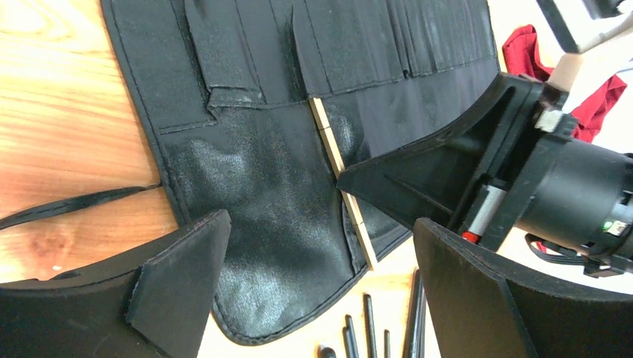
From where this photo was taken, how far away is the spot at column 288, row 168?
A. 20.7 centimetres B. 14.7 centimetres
A
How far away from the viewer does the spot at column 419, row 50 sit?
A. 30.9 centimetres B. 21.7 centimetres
A
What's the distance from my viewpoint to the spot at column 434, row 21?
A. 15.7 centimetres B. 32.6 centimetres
B
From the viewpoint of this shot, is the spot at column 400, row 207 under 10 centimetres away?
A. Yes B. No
B
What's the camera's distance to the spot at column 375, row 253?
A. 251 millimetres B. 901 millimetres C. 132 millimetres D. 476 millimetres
A
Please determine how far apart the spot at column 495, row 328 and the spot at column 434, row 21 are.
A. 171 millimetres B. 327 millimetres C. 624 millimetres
B
